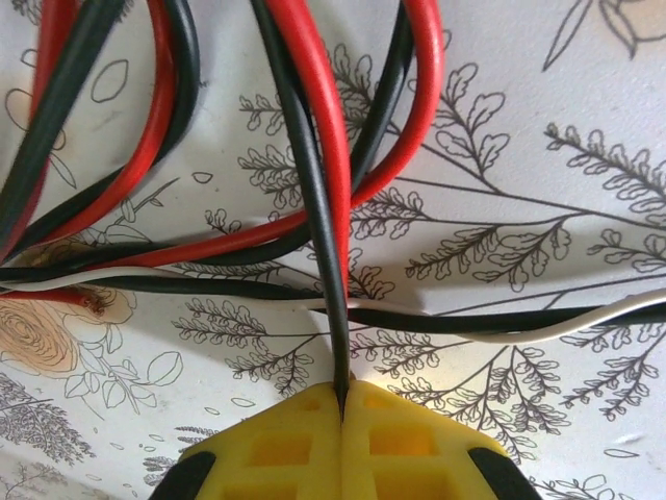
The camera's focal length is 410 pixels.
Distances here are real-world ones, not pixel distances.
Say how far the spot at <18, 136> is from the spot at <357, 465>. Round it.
Straight line: 9 centimeters.
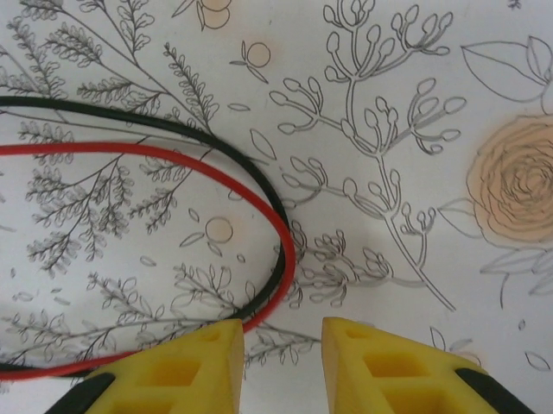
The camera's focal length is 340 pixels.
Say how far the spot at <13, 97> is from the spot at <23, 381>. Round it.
Straight line: 11 centimeters.
